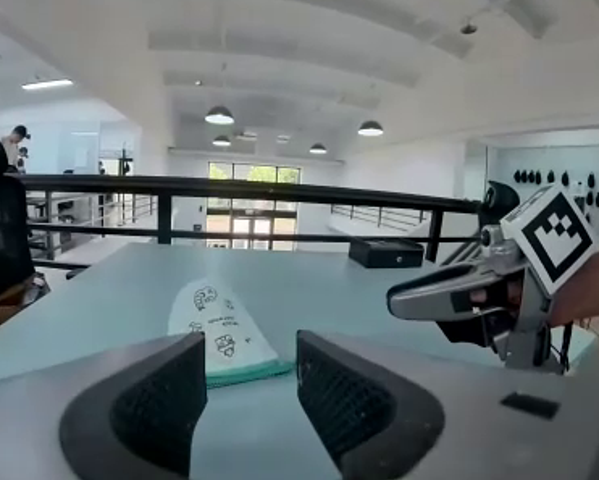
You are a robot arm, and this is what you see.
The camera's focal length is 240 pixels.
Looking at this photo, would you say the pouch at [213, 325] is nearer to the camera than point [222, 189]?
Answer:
yes
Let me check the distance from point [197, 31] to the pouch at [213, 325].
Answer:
about 4860 mm
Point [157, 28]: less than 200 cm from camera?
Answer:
no
